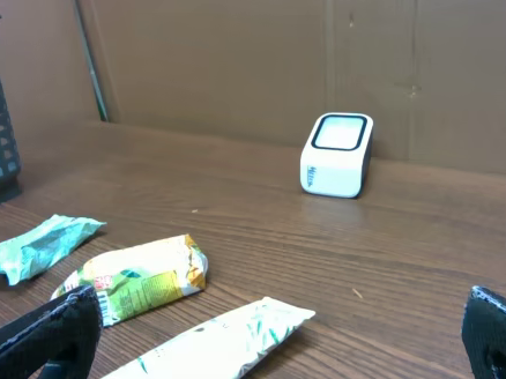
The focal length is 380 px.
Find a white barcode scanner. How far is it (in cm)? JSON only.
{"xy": [335, 157], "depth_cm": 52.0}
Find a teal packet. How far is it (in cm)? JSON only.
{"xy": [22, 257], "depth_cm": 40.8}
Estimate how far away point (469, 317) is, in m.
0.093
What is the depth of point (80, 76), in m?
1.046
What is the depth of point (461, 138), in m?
0.578
